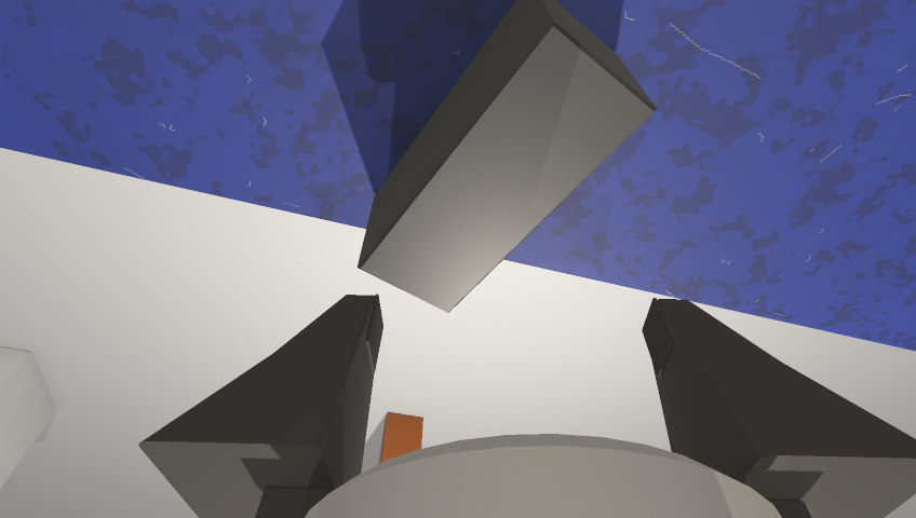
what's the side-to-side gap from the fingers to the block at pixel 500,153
2 mm left

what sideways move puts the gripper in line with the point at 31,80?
171 mm left

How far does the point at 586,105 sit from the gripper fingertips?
61 mm

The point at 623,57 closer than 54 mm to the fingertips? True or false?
false

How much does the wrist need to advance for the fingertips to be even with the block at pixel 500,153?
48 mm

